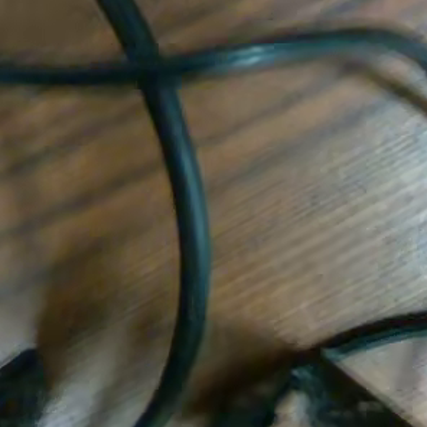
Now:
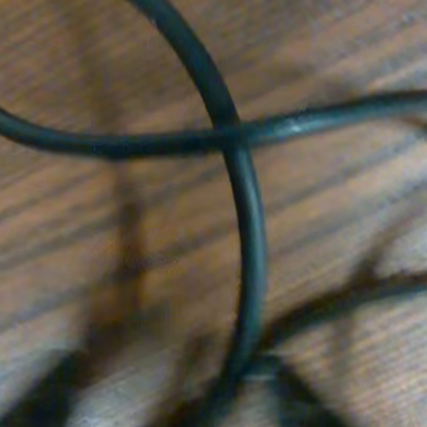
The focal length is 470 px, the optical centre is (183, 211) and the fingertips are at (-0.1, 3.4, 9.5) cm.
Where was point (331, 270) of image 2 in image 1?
[275, 202]
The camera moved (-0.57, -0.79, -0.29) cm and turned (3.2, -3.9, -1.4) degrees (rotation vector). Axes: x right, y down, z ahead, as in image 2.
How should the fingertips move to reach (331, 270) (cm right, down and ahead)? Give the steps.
In image 1: (275, 202)
Lens distortion: small
Without the rotation = (275, 202) rotated by (-3.2, 3.9, 1.4) degrees = (309, 231)
Parallax in y = 231 - 270 = -39 px
Pixels from centre = 231 - 211 = 20 px
Depth = (focal length * move down - pixels from centre * move ahead) / parallax = (470 * (-0.79) - 20 * (-0.29)) / (-39) = (-371.3 - (-5.8)) / (-39) = -365.5 / (-39) = 9.4 cm
Right of the camera = (x - centre x) * depth / focal length = (331 - 183) * 9.4 / 470 = 3.0 cm
Down from the camera = (y - centre y) * depth / focal length = (270 - 211) * 9.4 / 470 = 1.2 cm
From the fingertips = (right, down, depth) - fingertips = (3.0, 1.2, 9.4) - (-0.1, 3.4, 9.5) = (3.1, -2.2, -0.1) cm
Would the fingertips close on that exact spot? no
